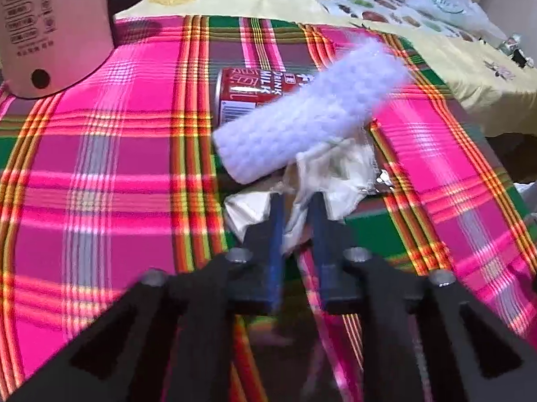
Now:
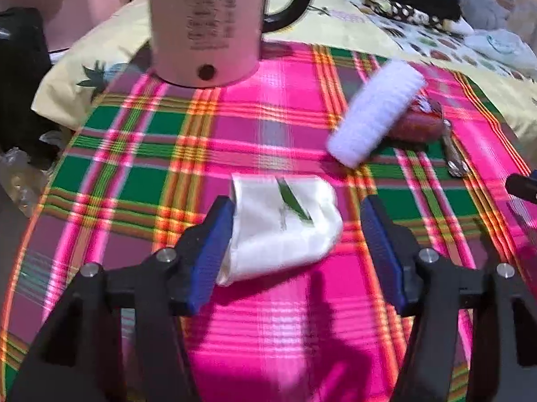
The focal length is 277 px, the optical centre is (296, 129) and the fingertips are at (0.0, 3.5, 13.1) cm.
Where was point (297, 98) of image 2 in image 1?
[142, 95]
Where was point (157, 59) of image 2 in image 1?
[2, 71]
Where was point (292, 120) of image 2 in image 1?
[123, 131]
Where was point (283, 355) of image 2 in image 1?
out of view
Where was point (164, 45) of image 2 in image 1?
[0, 54]
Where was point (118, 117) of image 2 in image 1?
out of view
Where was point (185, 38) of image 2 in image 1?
[10, 44]
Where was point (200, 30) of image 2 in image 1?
[20, 31]
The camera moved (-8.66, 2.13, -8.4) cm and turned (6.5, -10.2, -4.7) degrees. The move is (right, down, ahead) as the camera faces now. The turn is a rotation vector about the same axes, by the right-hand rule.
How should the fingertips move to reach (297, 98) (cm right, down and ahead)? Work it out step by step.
Same point in image 1: (142, 95)
Lens distortion: too large to triangulate
Estimated depth ≈ 30.0 cm
Right of the camera = (x - centre x) · depth / focal length = (297 - 296) · 30.0 / 277 = 0.1 cm
Down from the camera = (y - centre y) · depth / focal length = (98 - 129) · 30.0 / 277 = -3.4 cm
Offset = (right, down, depth) - fingertips = (0.1, -3.4, 30.0) - (0.0, 3.5, 13.1) = (0.1, -6.9, 16.9) cm
Between the fingers? no
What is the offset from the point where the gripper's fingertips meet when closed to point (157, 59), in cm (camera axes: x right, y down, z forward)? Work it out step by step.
Same point in image 1: (2, 71)
Lens distortion: too large to triangulate
Estimated depth ≈ 27.7 cm
Right of the camera ≈ -15.6 cm
Down from the camera ≈ -7.8 cm
Offset = (right, down, depth) - fingertips = (-15.6, -7.8, 27.7) - (0.0, 3.5, 13.1) = (-15.6, -11.3, 14.6) cm
Between the fingers? no
